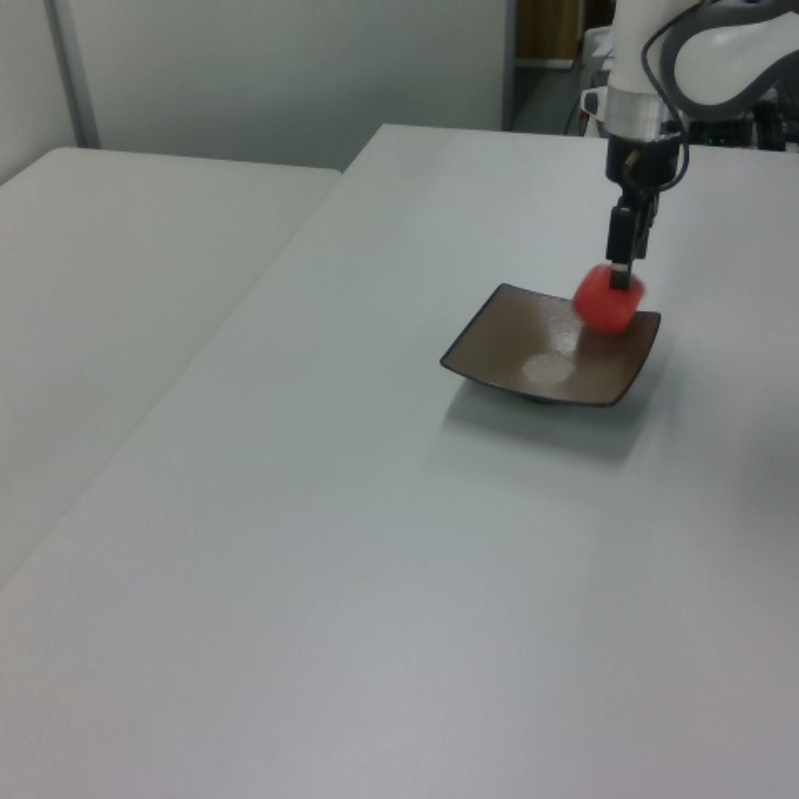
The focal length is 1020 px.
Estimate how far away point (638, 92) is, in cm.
103.3
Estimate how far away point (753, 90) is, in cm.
90.2
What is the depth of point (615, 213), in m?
1.09
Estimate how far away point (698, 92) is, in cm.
91.6
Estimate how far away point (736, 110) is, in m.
0.92
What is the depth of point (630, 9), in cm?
100.0
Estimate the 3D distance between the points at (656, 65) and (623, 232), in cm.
17.3
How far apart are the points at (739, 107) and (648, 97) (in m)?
0.13
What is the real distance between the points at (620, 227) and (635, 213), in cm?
2.1
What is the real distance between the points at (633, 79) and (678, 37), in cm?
11.2
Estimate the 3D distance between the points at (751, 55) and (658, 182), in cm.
21.3
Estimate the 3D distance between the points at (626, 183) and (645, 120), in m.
0.07
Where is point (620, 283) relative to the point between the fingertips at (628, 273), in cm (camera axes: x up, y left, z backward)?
-1.7, 2.2, 4.4
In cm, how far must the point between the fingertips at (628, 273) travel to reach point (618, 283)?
5.3
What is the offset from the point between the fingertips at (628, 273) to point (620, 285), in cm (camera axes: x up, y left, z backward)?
-1.9, 2.3, 4.5
